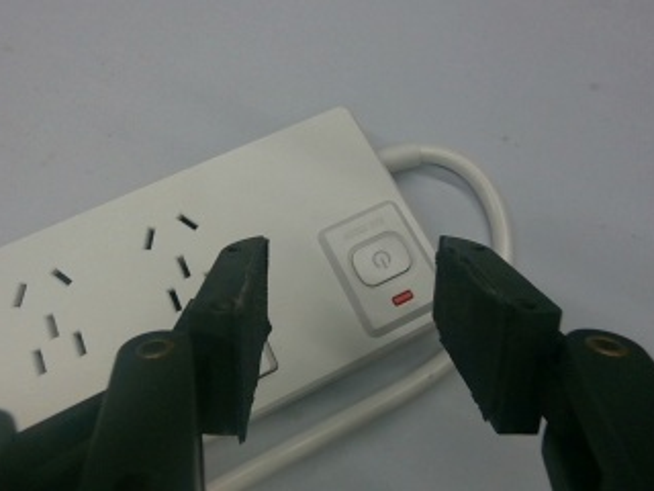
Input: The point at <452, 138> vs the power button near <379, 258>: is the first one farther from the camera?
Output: yes
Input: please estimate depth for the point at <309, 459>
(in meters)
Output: approx. 0.147 meters
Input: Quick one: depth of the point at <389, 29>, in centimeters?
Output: approx. 20.9 centimeters
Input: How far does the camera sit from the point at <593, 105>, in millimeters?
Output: approx. 196 millimeters
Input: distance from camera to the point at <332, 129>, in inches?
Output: approx. 6.4 inches
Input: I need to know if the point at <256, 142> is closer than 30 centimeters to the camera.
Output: yes
